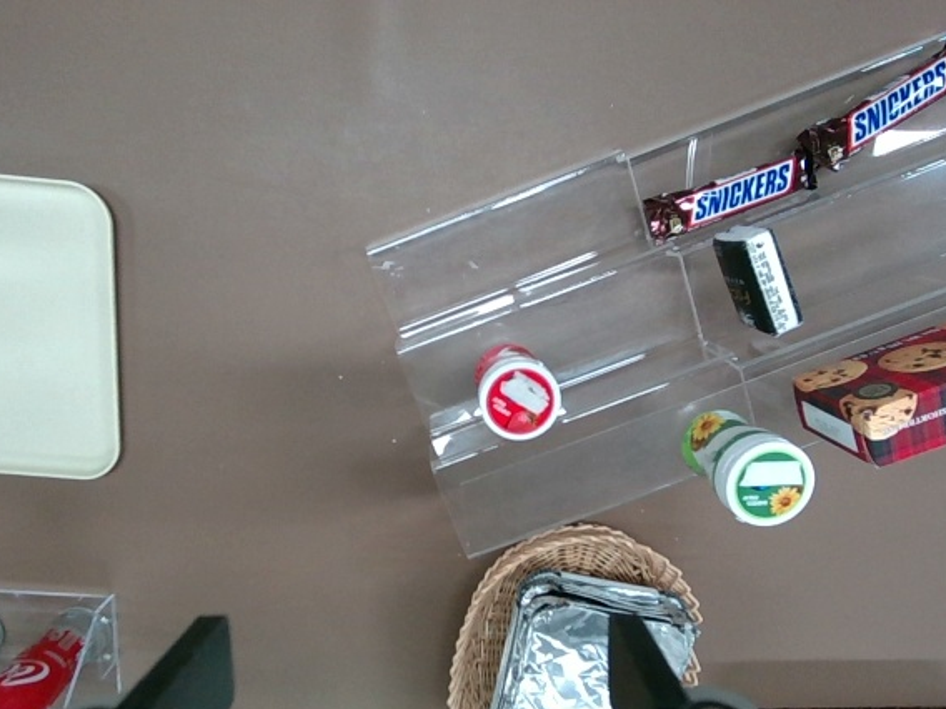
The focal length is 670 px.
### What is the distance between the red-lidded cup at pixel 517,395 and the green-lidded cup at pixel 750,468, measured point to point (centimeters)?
roughly 13.9 centimeters

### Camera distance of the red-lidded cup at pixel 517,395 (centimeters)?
roughly 40.7 centimeters

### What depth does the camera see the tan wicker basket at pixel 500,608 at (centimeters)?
roughly 61.2 centimeters

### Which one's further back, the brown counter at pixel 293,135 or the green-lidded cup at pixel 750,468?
the brown counter

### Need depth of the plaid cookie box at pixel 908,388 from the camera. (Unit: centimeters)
roughly 38.8 centimeters

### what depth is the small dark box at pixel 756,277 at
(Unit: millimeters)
roughly 442 millimeters

